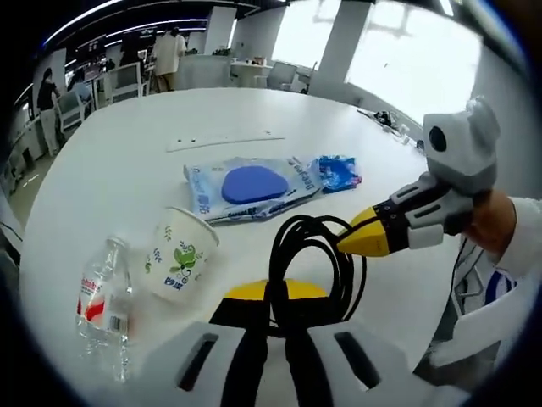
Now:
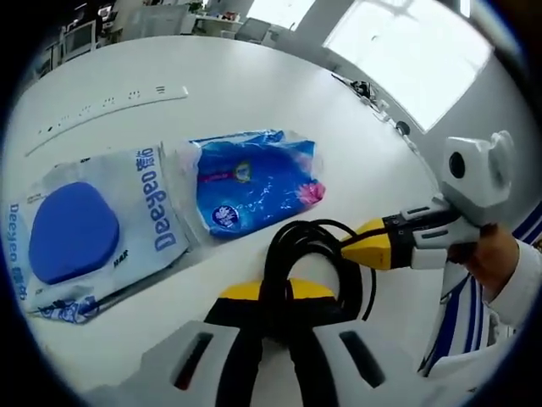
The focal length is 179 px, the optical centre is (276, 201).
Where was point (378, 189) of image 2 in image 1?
[395, 184]
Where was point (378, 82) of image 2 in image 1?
[397, 108]
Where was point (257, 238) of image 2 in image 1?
[338, 194]
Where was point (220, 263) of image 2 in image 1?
[327, 199]
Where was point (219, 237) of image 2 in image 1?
[324, 191]
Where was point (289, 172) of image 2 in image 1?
[344, 172]
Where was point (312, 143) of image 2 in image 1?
[354, 158]
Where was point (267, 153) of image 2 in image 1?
[336, 163]
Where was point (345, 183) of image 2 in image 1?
[372, 180]
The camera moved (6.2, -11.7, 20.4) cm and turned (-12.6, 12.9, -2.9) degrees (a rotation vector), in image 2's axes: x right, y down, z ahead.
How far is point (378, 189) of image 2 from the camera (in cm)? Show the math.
Same point in image 1: (395, 184)
Lens distortion: too large to triangulate
Depth ≈ 29.0 cm
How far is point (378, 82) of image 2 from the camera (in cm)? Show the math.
Same point in image 1: (397, 108)
Lens distortion: too large to triangulate
Depth ≈ 149.2 cm
